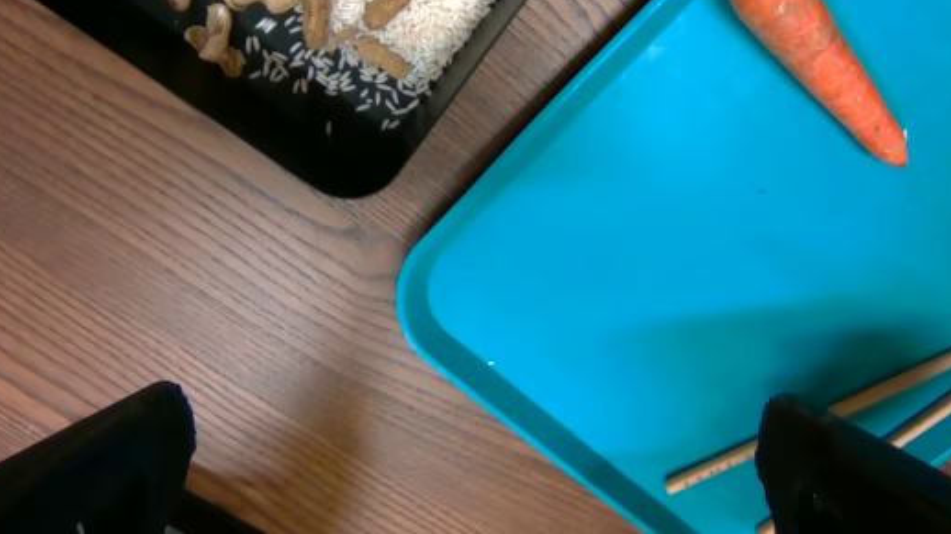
Of the two upright gridlines in a rule-of-thirds overlay, which one, right or left, is closer to the carrot?
A) left
B) right
Answer: B) right
Could the gripper sweep through the whole right half of the photo and hit the part of the teal serving tray near (685, 265)?
A) yes
B) no
Answer: A) yes
